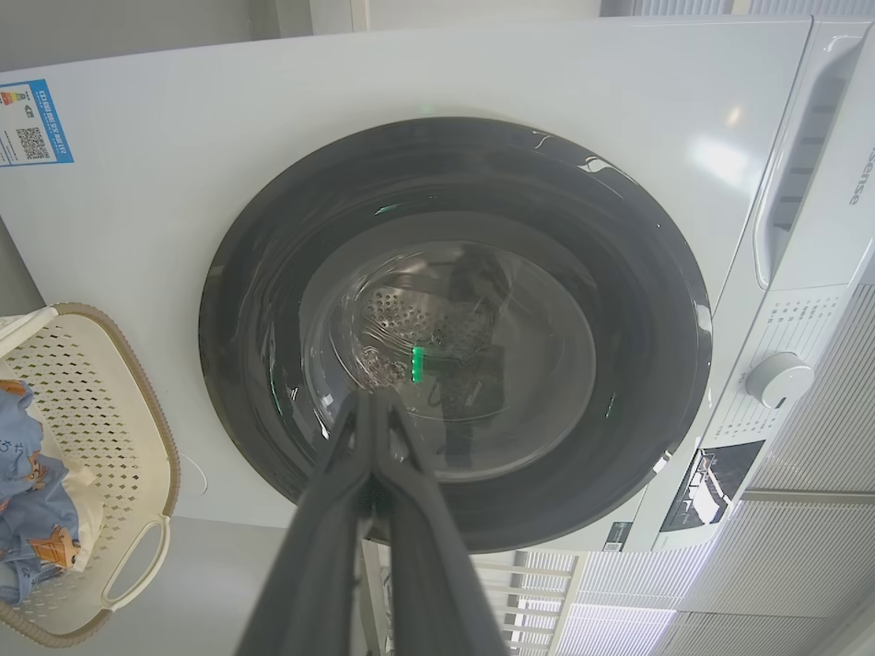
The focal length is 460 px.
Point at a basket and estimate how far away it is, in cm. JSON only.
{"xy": [59, 348], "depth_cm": 45.2}
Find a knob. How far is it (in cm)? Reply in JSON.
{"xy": [779, 379], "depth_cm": 40.4}
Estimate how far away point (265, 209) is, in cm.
36.3
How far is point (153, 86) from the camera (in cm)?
34.9
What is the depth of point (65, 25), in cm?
51.9
